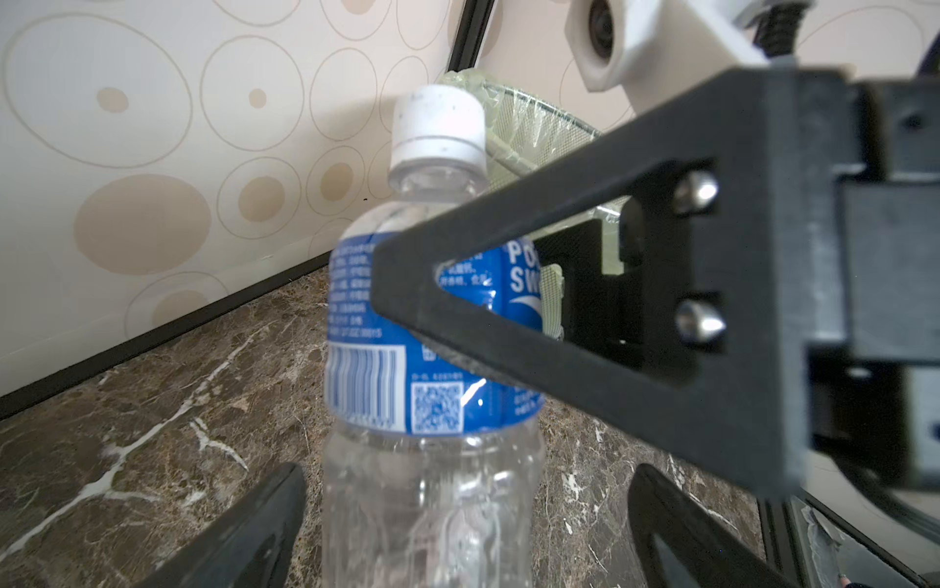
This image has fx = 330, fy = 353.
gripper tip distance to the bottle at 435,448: 0.02 m
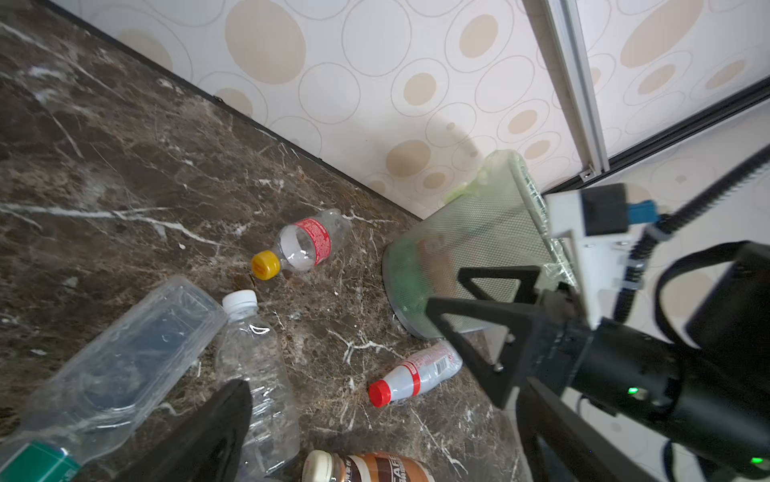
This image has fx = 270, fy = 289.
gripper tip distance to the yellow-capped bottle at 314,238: 0.27 m
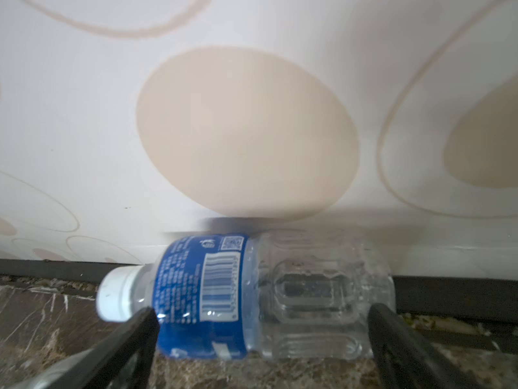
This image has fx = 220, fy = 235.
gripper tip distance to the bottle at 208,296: 0.03 m
